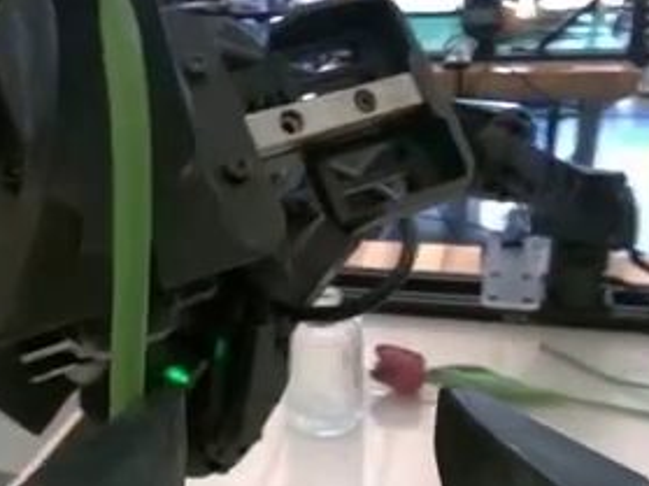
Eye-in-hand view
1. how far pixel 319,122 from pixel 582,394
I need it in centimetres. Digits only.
51.1
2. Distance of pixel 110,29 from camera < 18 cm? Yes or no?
yes
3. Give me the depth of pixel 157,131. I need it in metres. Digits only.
0.114
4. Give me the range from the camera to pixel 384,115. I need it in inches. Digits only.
8.0
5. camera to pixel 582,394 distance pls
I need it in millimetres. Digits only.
634
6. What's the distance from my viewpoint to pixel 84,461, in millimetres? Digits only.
77
